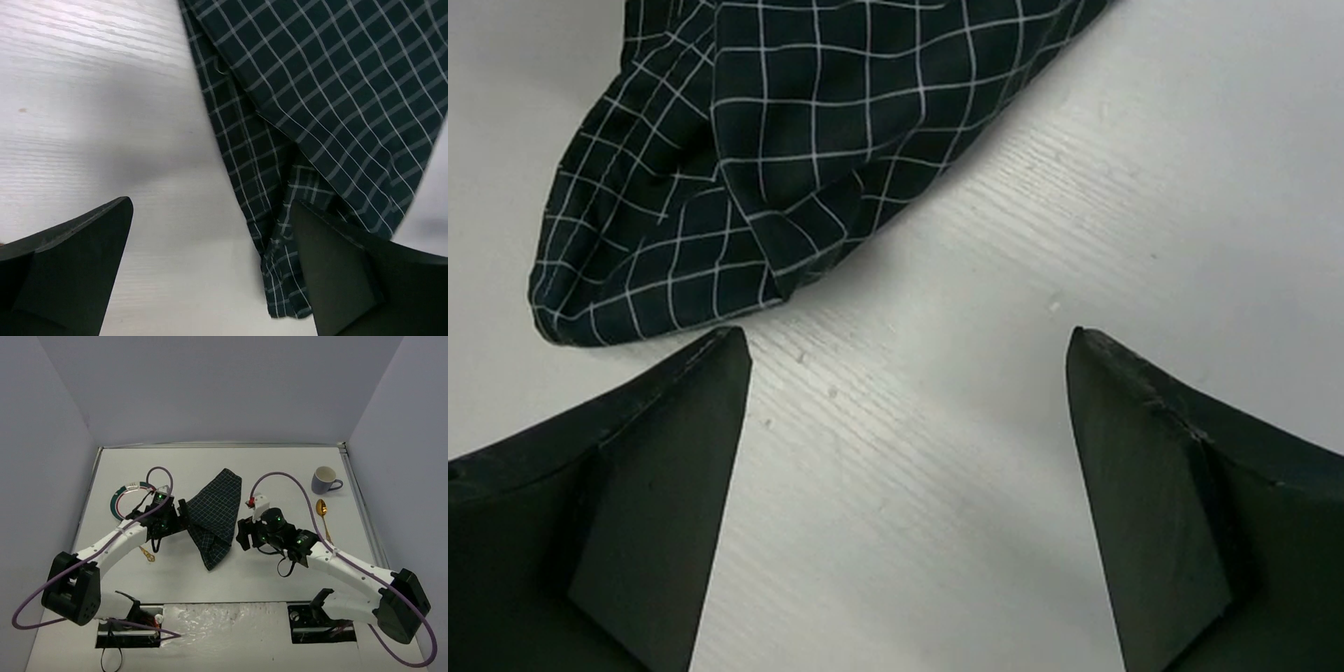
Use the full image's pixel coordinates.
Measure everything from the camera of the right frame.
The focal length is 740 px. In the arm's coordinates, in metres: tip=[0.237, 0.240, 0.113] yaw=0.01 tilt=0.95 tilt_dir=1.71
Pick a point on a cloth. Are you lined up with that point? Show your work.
Cloth: pixel (893, 34)
Where the gripper would land if lowered straight down: (967, 326)
Offset right in the picture ≈ -0.022 m
Offset up in the picture ≈ 0.099 m
Picture right, in the arm's axes = (cos(yaw), sin(yaw)) = (cos(0.01), sin(0.01)) = (1.000, 0.010)
Picture up, in the arm's axes = (-sin(yaw), cos(yaw)) = (-0.010, 1.000)
Move = offset right × picture right + offset up × picture up = -0.022 × (1.000, 0.010) + 0.099 × (-0.010, 1.000) = (-0.023, 0.099) m
New position = tip + move = (0.237, 0.240) + (-0.023, 0.099) = (0.214, 0.339) m
Distance to move = √((-0.023)² + 0.099²) = 0.102 m
Lined up (within 0.02 m)? 0.102 ≥ 0.02, so no
